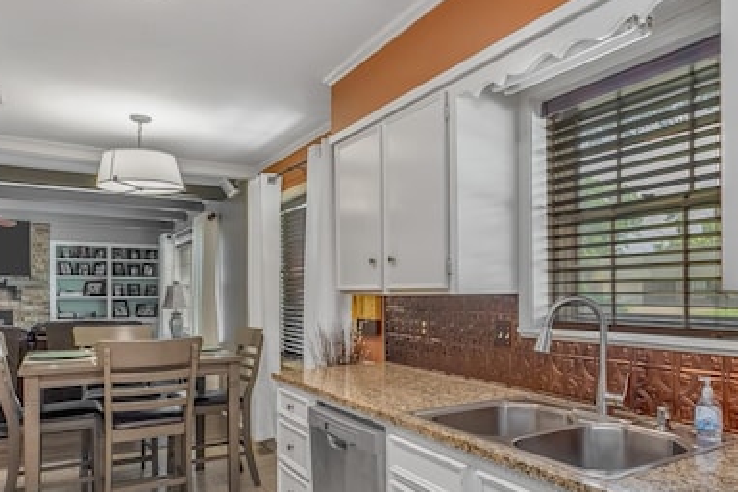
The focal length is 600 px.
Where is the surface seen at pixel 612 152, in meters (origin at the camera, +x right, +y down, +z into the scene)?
(0.86, -0.33, 2.04)

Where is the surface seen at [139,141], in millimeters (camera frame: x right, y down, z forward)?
(-1845, -836, 5409)

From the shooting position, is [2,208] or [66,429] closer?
[66,429]

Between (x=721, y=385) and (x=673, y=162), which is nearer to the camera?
(x=721, y=385)

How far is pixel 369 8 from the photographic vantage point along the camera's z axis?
9.38ft

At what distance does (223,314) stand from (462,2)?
193 inches

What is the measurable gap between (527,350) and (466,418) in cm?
48

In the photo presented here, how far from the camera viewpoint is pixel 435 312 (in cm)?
291

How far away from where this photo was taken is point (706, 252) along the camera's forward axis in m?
1.67

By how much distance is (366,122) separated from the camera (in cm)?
297

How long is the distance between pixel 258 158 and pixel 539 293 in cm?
418

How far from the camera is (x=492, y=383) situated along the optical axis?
2.43m

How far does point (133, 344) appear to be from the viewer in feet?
10.8

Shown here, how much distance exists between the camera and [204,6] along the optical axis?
2.95 meters

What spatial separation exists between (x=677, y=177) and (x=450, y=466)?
1.13m

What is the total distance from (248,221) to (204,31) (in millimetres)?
2593

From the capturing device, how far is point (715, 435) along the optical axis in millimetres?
1366

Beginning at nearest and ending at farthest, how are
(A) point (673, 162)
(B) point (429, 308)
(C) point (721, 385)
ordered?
(C) point (721, 385) → (A) point (673, 162) → (B) point (429, 308)

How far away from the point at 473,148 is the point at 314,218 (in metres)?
1.60

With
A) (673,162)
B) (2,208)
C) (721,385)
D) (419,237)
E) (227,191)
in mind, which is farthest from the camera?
(2,208)

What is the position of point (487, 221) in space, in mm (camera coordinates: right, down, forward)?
(466, -92, 2295)

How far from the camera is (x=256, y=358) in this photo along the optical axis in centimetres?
414

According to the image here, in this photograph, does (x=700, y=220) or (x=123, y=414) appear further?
(x=123, y=414)
